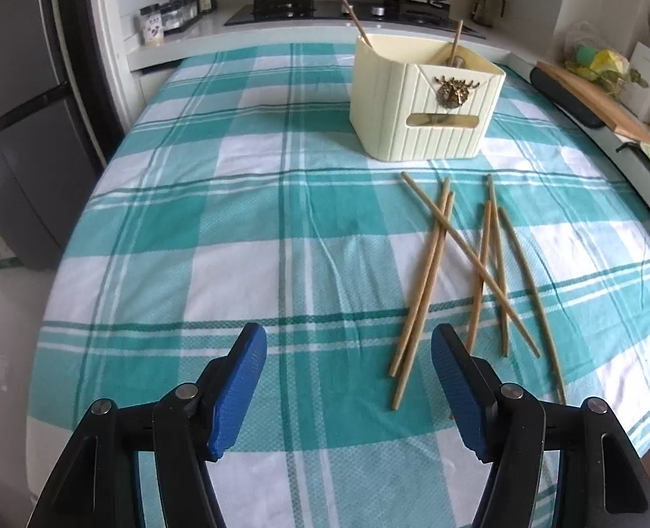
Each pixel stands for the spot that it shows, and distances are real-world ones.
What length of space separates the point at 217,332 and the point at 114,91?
2.393 feet

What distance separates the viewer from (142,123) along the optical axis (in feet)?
1.376

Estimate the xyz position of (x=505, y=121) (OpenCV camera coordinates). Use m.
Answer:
(0.314, -0.247, 0.441)

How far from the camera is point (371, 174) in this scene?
0.337 m

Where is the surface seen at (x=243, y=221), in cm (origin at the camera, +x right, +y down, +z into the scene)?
(-7.8, -4.0, 29.3)

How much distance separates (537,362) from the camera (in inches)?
8.14

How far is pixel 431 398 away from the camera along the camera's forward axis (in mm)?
198

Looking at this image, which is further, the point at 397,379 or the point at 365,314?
the point at 365,314

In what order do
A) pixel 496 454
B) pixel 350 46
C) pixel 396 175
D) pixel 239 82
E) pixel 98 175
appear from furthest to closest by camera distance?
1. pixel 98 175
2. pixel 350 46
3. pixel 239 82
4. pixel 396 175
5. pixel 496 454

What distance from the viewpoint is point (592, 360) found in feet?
0.662

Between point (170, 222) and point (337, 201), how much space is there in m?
0.174

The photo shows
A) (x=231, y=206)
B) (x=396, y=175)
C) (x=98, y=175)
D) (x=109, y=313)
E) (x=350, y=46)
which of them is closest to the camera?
(x=109, y=313)

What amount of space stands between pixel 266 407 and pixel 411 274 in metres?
0.158

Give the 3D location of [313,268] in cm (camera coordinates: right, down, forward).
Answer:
(-1.0, 0.4, 26.3)

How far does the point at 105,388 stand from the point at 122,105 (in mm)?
727

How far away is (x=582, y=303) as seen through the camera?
238 mm

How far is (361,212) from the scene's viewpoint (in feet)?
0.991

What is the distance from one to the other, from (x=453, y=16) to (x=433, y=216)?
1.211 metres

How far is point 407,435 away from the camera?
18.3cm

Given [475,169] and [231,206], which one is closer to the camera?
[231,206]

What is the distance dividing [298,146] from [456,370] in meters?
0.335

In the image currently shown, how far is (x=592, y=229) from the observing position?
30.0 centimetres
